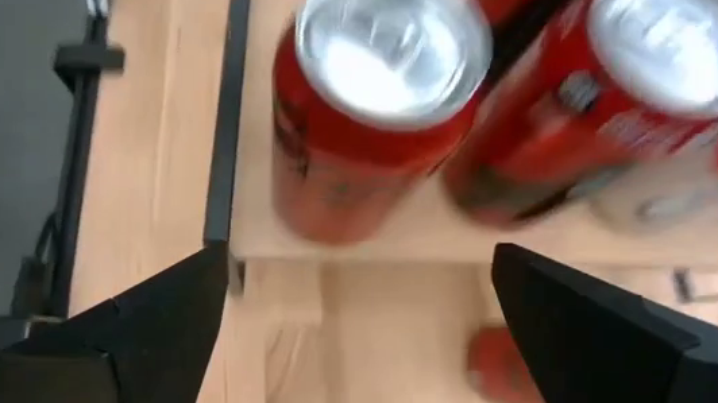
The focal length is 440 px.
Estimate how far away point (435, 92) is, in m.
0.125
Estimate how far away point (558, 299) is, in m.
0.081
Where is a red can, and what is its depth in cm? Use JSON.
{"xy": [383, 58], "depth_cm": 12.5}
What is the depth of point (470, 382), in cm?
34.7
